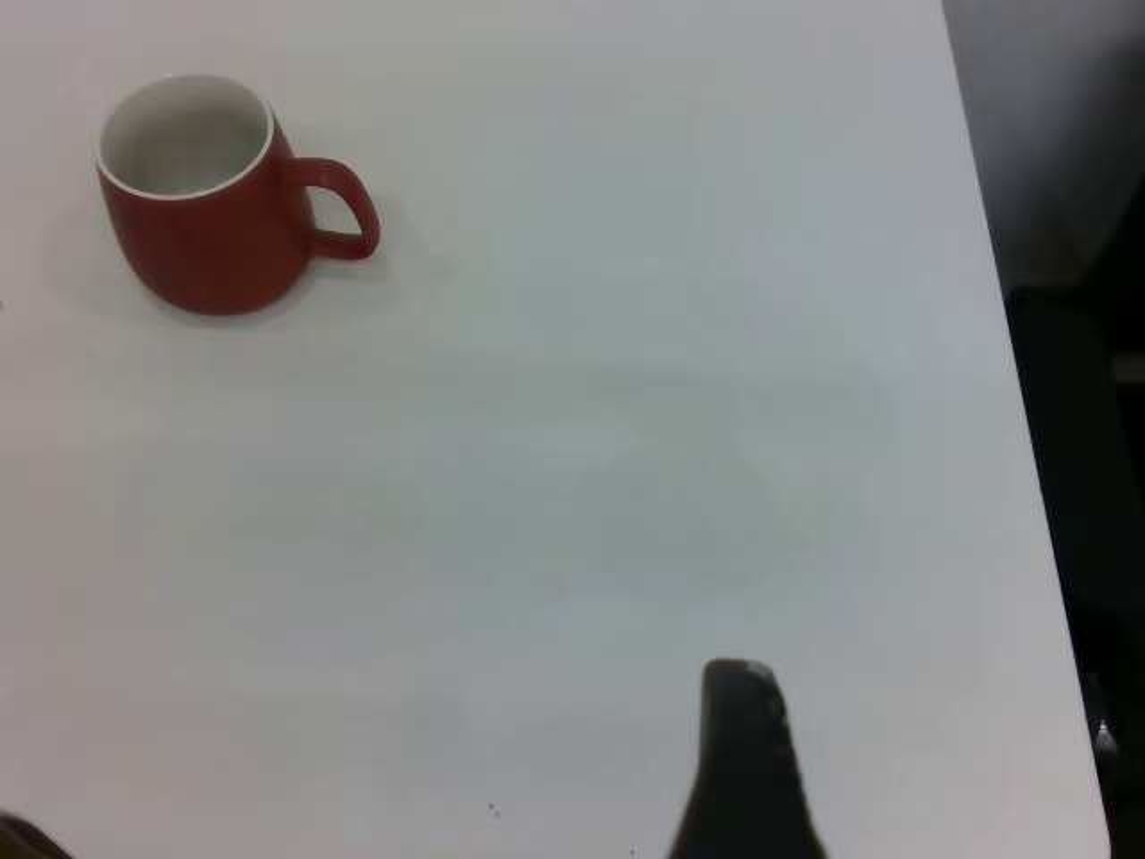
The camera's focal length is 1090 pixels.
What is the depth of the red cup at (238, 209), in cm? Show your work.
Physical span ≈ 11.6 cm
Edge pixels: (175, 75), (280, 297)
Span in pixels = √((280 - 175)² + (297 - 75)²) = 246 px
Distance from the camera = focal length · physical span / span in pixels = 1090 · 11.6 / 246 = 51.4 cm
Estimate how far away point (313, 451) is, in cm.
51.9
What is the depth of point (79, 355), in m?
0.54
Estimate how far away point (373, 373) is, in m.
0.54
